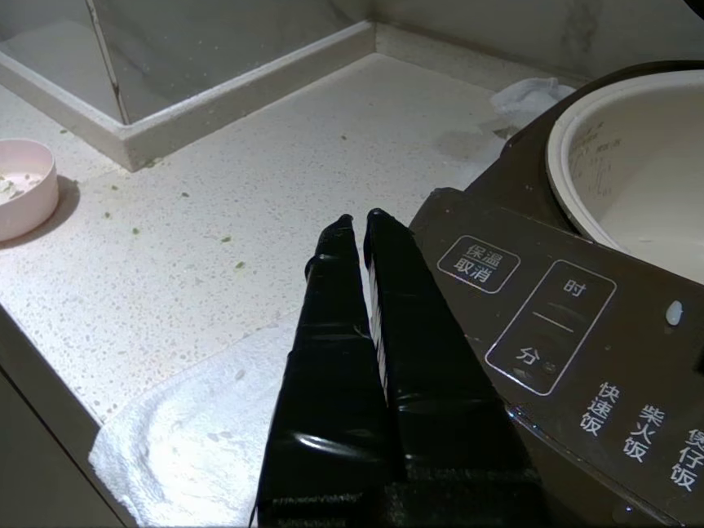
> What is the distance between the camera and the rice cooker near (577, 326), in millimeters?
Its depth is about 156 mm.
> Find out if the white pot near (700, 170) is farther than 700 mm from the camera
No
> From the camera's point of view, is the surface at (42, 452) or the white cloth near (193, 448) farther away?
It would be the surface at (42, 452).
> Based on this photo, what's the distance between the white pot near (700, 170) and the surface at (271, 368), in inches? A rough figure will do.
My estimate is 13 in.
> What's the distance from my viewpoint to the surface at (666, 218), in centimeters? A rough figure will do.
Close to 39 cm.
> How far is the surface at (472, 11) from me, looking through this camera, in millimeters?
Depth: 691 mm.
